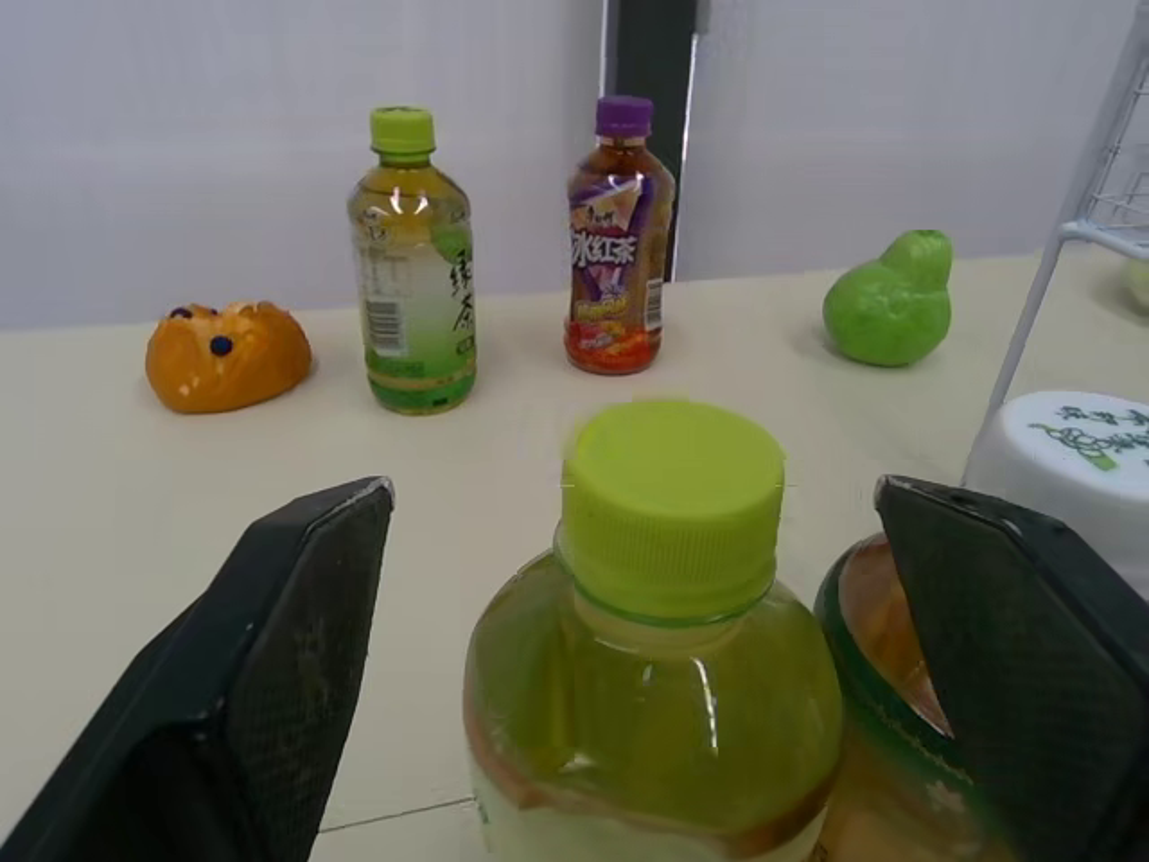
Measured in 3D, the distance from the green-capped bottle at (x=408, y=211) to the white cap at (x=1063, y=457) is 31.0cm.
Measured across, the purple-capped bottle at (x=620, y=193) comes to 5.4cm.
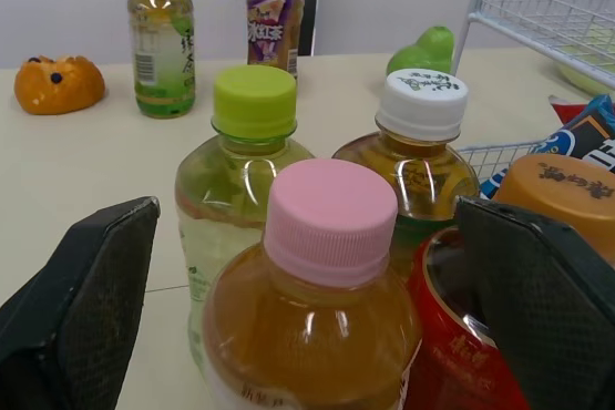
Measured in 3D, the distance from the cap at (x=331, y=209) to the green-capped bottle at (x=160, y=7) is 36.2cm.
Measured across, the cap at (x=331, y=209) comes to 2.7cm.
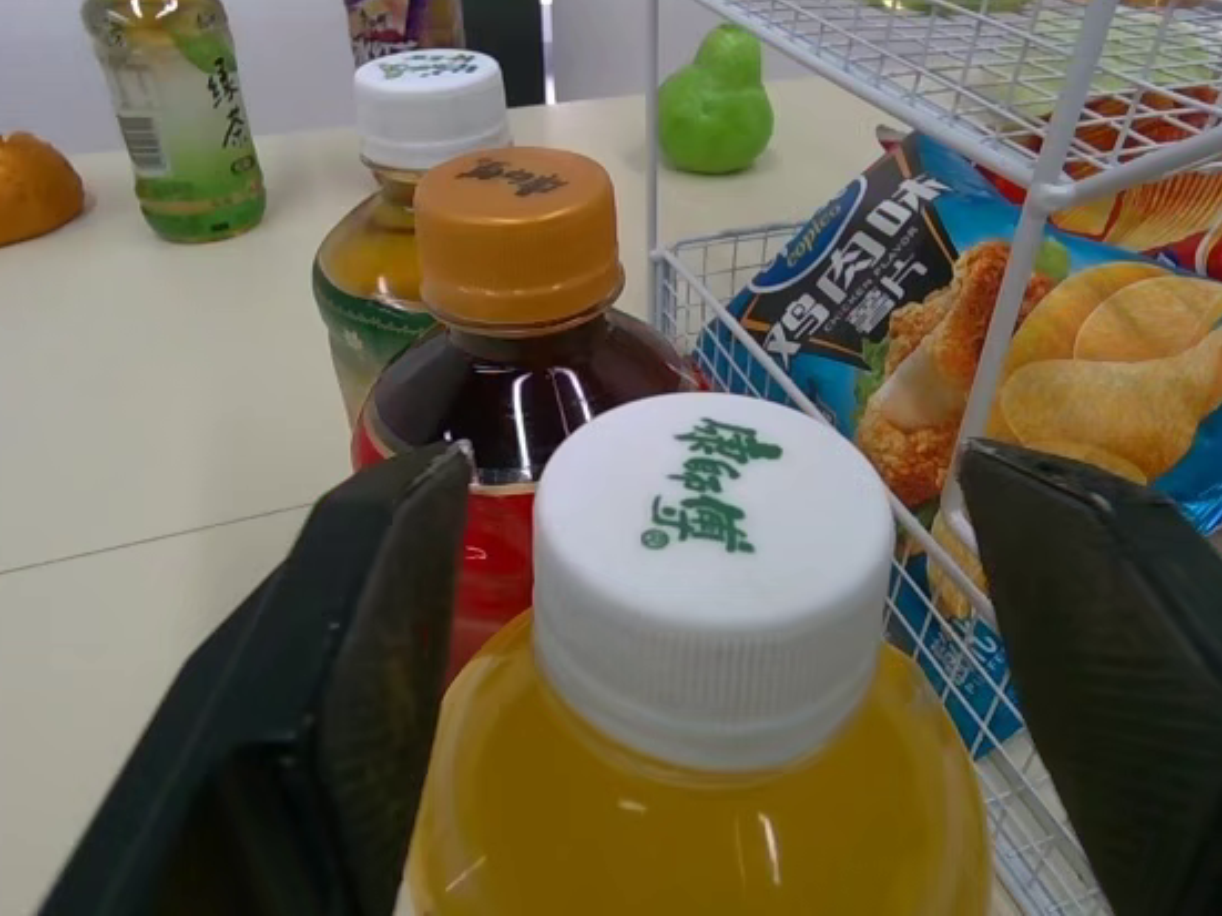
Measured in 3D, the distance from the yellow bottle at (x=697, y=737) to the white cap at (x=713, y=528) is 1.6cm.
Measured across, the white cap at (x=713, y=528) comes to 2.8cm.
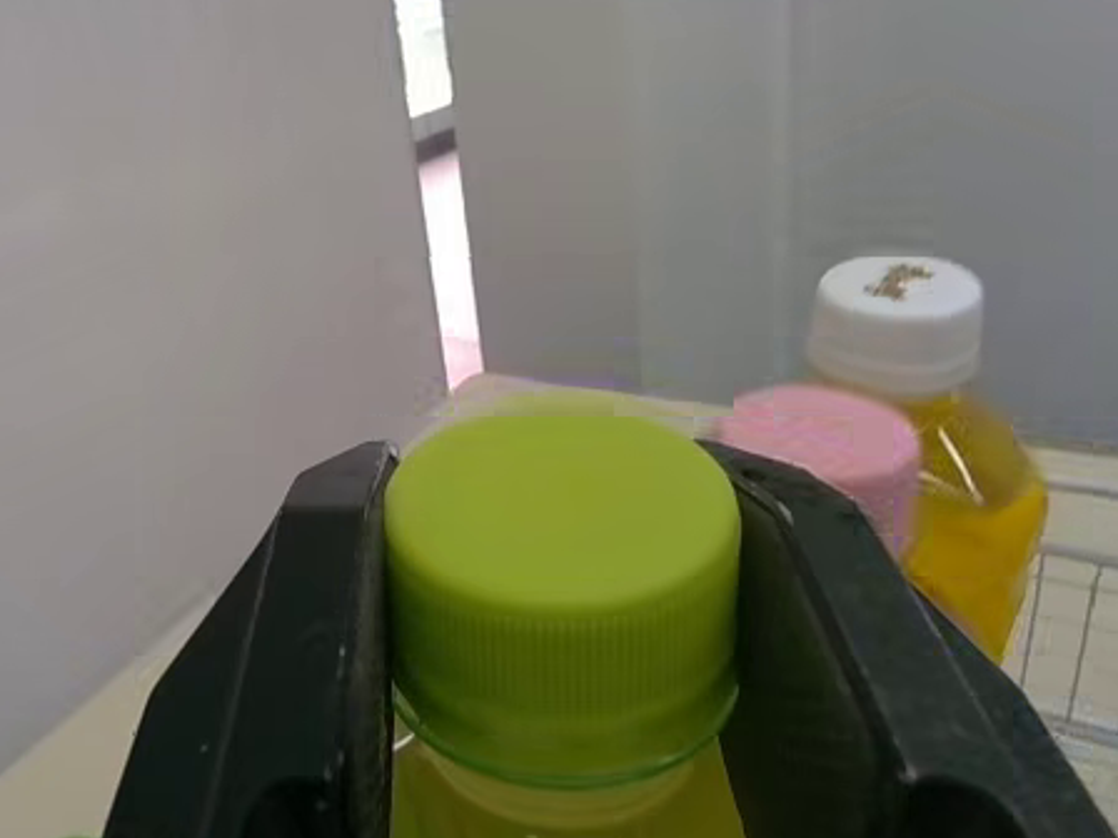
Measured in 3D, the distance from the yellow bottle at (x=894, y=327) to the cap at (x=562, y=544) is 13.8cm.
